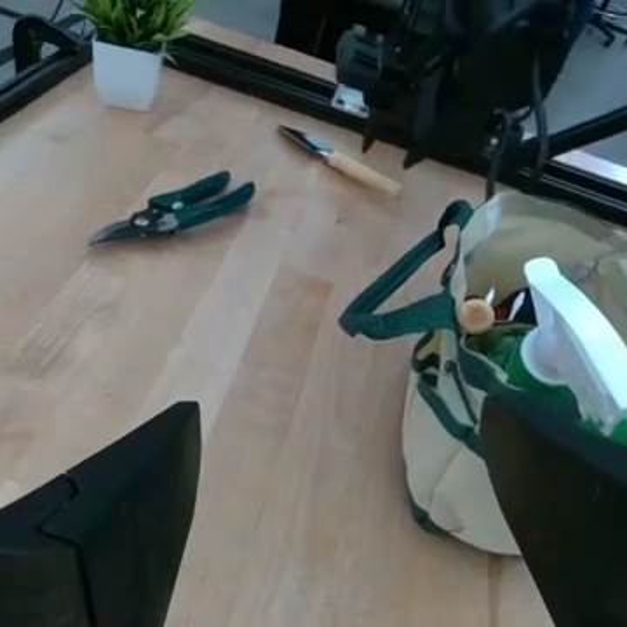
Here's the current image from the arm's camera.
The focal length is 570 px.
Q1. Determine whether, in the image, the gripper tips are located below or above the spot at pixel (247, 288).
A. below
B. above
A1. A

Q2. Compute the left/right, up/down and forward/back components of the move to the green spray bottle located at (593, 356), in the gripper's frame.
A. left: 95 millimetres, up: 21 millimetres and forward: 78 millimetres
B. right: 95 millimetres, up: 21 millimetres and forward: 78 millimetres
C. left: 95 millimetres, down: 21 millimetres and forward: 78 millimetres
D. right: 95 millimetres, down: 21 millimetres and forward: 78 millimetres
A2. D

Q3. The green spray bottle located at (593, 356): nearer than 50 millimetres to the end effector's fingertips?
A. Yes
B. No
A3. B

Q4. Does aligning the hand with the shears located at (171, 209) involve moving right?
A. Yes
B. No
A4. B

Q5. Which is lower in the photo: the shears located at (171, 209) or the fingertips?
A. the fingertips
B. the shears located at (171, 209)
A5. A

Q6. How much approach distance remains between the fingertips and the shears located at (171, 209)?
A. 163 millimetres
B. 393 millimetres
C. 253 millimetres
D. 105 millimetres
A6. B

